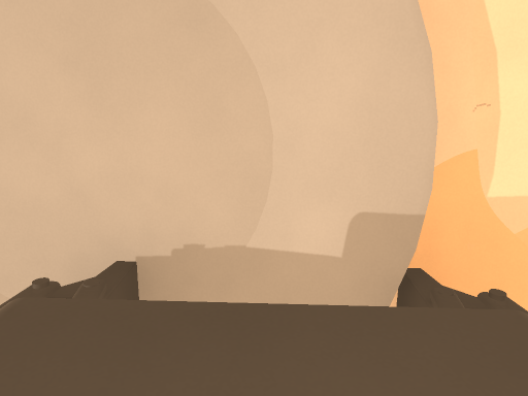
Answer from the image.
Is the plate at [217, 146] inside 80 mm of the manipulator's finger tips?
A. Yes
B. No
A. Yes
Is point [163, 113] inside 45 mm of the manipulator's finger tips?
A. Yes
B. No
B. No
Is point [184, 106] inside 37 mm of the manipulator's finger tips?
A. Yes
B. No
B. No
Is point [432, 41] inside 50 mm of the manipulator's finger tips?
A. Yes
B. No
B. No
